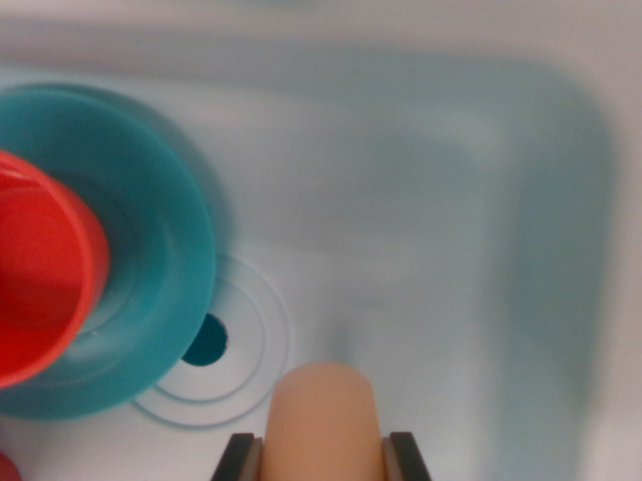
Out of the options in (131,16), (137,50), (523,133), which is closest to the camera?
(131,16)

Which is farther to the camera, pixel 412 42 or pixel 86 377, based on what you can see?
pixel 86 377

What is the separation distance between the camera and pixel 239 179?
0.195m

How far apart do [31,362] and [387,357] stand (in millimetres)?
108

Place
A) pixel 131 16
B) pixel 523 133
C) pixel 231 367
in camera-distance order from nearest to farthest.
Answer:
pixel 131 16 < pixel 523 133 < pixel 231 367

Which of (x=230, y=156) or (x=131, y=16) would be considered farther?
(x=230, y=156)

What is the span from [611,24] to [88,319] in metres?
0.164

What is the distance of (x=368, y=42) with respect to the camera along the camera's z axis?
0.138 m

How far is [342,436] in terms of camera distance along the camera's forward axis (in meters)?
0.143

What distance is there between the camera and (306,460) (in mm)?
134

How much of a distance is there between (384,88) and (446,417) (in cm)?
11.2

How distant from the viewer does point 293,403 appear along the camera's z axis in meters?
0.160

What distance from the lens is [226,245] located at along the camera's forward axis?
19.7 centimetres

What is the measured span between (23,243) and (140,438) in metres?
0.072

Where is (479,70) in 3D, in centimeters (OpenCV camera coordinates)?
(3.8, -4.3, 15.0)

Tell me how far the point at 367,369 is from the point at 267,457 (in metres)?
0.070

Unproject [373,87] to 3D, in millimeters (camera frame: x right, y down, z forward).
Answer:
(14, -44, 171)

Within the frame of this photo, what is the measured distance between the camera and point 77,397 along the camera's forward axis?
0.189 metres

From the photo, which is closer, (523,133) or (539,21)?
(539,21)

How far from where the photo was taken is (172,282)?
188 millimetres

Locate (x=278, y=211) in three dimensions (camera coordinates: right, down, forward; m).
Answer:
(-0.015, -0.011, 0.198)

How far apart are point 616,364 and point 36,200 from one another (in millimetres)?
166

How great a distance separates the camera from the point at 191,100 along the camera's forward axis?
18.9 cm
